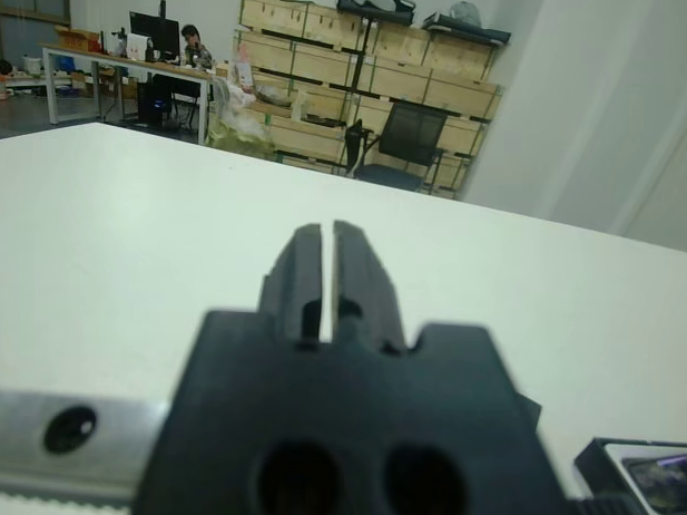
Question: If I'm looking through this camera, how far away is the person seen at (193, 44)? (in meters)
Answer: 3.284 meters

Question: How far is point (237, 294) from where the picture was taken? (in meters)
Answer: 0.247 meters

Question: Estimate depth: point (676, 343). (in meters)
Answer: 0.352 meters

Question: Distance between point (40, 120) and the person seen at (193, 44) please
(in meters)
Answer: 1.633 meters

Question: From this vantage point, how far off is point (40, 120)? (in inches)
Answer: 112.6 inches

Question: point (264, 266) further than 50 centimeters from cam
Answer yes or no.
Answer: no

